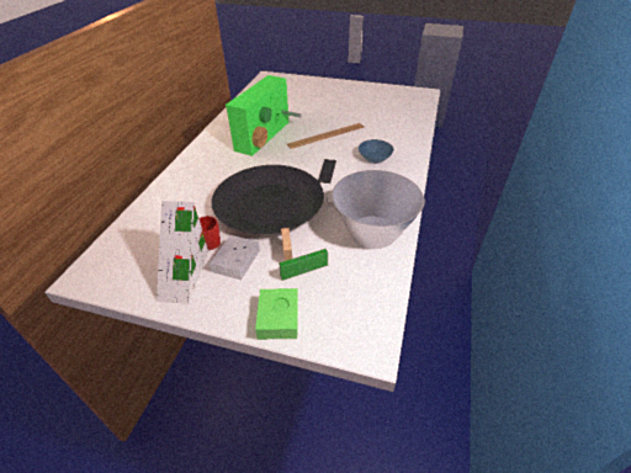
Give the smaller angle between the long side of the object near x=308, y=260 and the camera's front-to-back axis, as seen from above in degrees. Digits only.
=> 67
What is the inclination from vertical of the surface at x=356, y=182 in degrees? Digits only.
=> 21
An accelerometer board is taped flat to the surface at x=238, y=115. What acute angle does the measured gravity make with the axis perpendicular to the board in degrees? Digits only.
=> 89
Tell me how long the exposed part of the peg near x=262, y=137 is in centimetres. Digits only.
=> 1.4
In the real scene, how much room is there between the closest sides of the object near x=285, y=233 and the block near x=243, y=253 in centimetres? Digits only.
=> 4.3
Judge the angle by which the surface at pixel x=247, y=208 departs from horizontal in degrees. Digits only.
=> 0
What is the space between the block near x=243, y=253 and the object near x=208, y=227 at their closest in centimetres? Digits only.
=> 1.8
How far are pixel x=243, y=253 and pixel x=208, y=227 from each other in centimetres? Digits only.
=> 10.2
